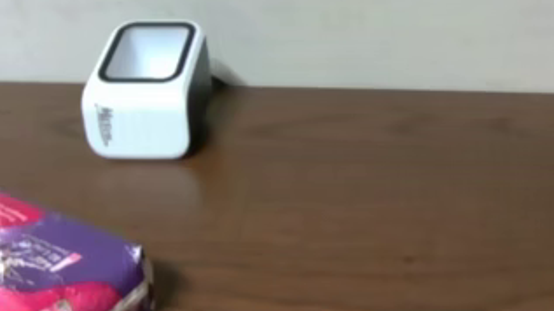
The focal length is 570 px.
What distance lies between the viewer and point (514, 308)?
317mm

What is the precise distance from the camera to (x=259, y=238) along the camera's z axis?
403mm

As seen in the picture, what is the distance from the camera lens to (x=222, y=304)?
34.9cm

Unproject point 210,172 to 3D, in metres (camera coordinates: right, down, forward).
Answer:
(-0.053, 0.014, 0.486)

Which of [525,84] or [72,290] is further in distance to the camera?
[525,84]

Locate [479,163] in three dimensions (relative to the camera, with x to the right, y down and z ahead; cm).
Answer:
(17.3, 0.6, 46.5)

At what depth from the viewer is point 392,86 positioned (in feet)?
2.00

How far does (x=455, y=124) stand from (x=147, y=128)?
279 millimetres

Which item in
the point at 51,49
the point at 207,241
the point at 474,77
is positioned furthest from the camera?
the point at 51,49

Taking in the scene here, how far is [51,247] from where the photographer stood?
0.31 metres

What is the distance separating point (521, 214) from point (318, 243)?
153 millimetres

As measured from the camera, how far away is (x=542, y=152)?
47.1 centimetres

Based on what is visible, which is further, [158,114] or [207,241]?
[158,114]

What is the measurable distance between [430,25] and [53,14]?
1.304ft

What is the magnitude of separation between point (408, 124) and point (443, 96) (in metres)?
0.08

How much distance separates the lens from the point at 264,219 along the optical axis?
421mm

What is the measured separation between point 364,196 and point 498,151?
141mm

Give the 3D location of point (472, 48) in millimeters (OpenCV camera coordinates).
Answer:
(204, -113, 570)

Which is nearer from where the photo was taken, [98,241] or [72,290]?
[72,290]

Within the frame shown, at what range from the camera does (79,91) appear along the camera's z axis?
659 mm

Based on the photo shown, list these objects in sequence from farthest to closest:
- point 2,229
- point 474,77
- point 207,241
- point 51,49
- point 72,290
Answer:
1. point 51,49
2. point 474,77
3. point 207,241
4. point 2,229
5. point 72,290

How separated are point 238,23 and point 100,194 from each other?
9.43 inches

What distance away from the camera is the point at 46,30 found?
0.66m
